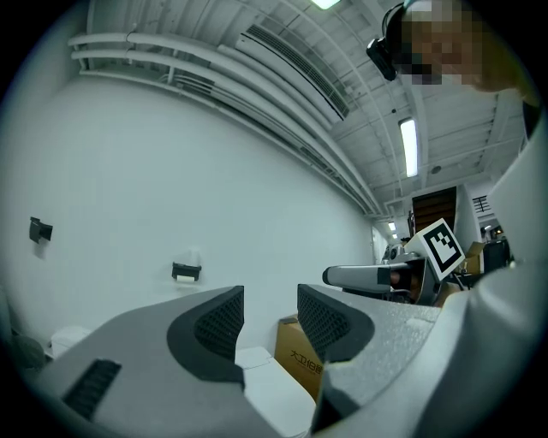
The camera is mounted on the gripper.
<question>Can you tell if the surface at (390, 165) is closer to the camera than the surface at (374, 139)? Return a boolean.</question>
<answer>false</answer>
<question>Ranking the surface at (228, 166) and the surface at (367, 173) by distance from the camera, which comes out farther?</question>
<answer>the surface at (367, 173)</answer>
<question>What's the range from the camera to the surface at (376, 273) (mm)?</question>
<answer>115 millimeters</answer>
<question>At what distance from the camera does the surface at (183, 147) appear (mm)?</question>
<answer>874 millimeters</answer>
